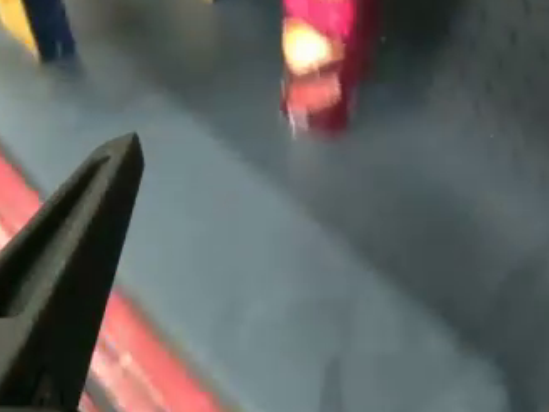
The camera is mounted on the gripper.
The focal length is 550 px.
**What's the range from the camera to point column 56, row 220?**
Point column 56, row 220 is at a depth of 9.9cm.

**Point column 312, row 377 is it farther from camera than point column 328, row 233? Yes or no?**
no

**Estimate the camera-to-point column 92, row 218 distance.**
The distance between the lens and point column 92, row 218 is 9.9cm.

